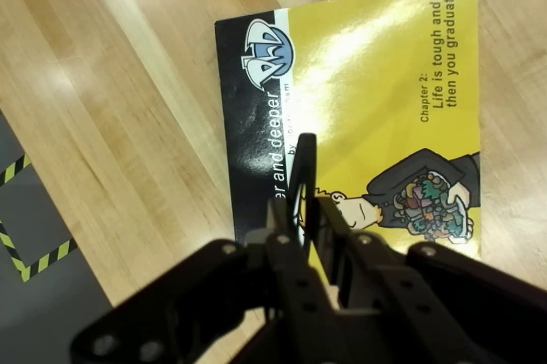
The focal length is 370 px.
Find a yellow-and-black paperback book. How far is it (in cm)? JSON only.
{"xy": [350, 70], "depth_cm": 28.8}
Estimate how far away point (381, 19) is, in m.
0.28
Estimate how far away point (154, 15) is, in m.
0.34
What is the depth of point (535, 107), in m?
0.27
